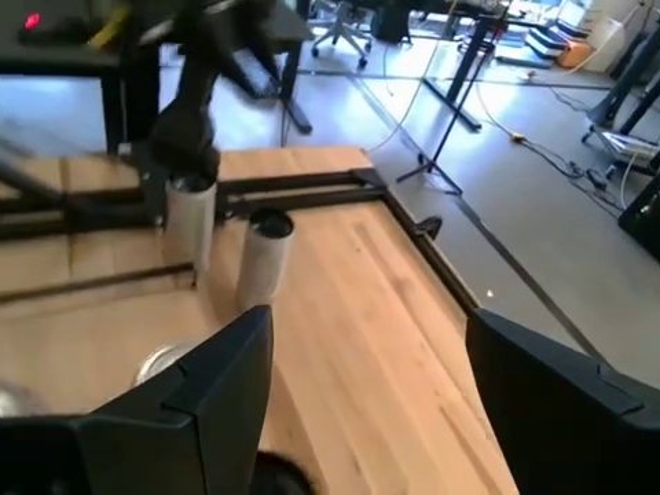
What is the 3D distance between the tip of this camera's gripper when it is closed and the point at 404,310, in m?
0.599

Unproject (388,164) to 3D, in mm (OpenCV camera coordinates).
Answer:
(360, -510, 2725)

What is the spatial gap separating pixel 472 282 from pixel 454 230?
1.242ft

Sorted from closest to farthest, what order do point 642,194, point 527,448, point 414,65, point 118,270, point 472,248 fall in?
point 527,448 < point 118,270 < point 472,248 < point 642,194 < point 414,65

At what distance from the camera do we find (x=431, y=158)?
9.278 feet

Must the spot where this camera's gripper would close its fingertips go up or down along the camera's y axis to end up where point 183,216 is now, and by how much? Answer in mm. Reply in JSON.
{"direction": "up", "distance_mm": 58}

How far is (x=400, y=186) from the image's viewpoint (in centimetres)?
259.0

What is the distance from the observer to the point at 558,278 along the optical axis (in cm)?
232.7

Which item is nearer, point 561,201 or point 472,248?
point 472,248

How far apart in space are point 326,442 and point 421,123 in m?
3.017

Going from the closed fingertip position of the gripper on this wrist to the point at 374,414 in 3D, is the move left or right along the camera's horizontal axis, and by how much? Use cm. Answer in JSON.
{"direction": "right", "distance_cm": 4.3}

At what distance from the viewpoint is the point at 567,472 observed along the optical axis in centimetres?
6.9

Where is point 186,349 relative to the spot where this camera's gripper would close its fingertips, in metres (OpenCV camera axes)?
(-0.099, 0.043, 0.160)

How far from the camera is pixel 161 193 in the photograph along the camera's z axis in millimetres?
715

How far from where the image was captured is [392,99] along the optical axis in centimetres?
339.0

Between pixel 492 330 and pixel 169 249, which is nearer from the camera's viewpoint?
pixel 492 330

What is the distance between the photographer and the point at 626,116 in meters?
3.966

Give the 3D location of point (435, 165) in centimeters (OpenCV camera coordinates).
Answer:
(66.9, -51.9, 281.4)

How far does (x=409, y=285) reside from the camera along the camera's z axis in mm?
735

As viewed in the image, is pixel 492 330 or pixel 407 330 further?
pixel 407 330

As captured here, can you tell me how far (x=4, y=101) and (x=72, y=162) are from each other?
6.255ft

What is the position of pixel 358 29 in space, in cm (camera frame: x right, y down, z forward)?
(25.4, -194.3, 395.2)

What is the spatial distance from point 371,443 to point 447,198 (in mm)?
2240

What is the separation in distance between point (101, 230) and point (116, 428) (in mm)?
692

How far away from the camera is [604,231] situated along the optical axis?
9.164 ft

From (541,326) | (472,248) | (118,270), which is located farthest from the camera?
(472,248)

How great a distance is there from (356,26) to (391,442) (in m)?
4.069
